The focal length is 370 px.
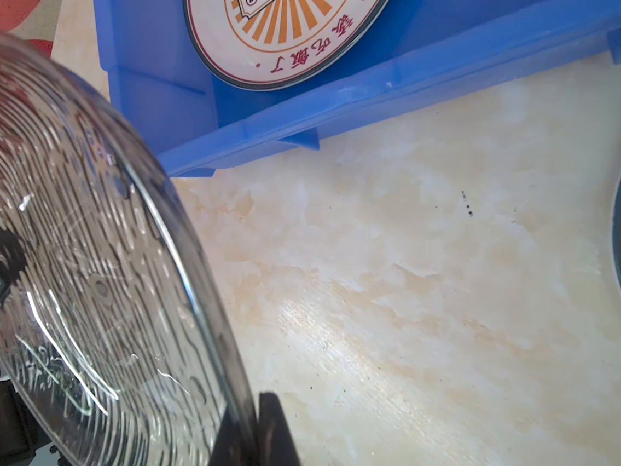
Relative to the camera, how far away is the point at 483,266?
0.23 meters

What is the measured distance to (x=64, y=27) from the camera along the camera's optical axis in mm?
404

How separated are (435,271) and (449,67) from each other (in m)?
0.13

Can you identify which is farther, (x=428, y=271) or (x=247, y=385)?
(x=428, y=271)

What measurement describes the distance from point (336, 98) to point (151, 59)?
16.8 cm

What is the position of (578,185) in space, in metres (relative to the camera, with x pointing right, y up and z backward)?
(0.130, 0.023, -0.206)

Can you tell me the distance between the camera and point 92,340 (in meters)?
0.14

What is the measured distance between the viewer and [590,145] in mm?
202

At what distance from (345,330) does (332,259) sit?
47mm

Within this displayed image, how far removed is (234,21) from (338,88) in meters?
0.17

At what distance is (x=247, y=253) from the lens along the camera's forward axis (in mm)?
301

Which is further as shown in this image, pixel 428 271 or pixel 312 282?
pixel 312 282

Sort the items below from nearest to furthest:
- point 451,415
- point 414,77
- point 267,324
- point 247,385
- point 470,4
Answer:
1. point 247,385
2. point 414,77
3. point 470,4
4. point 451,415
5. point 267,324

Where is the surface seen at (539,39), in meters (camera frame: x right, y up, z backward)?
(0.070, 0.058, -0.124)

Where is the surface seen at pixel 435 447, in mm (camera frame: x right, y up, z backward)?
(72, -120, -248)

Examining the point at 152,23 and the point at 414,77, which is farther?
the point at 152,23

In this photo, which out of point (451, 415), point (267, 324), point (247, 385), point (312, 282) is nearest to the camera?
point (247, 385)

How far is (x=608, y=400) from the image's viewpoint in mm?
210

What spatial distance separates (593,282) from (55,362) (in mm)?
261

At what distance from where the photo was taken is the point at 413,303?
247 millimetres

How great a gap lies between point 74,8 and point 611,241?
53.6cm

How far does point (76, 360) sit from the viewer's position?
150mm

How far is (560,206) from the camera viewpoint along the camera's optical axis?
21.0 centimetres
